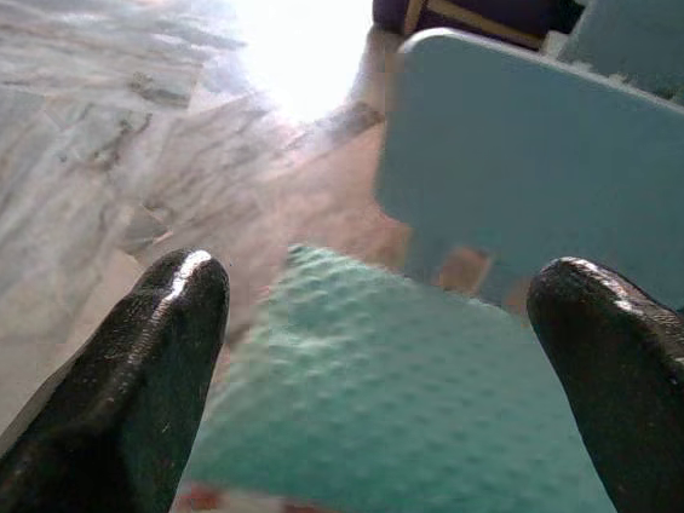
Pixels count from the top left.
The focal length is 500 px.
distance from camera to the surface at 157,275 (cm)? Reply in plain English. In this image, the depth of the surface at 157,275 is roughly 8.7 centimetres.
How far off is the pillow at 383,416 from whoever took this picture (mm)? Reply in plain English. The z-distance from the camera to the pillow at 383,416 is 377 millimetres.
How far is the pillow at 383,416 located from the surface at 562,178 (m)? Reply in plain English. The surface at 562,178 lies at a distance from the pillow at 383,416 of about 0.278 metres.
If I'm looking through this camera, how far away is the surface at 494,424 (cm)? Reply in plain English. From where the picture was taken, the surface at 494,424 is about 38.2 centimetres away.
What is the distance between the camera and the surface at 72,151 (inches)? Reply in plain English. Measured from the camera, the surface at 72,151 is 44.8 inches away.
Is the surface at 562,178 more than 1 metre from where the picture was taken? No.
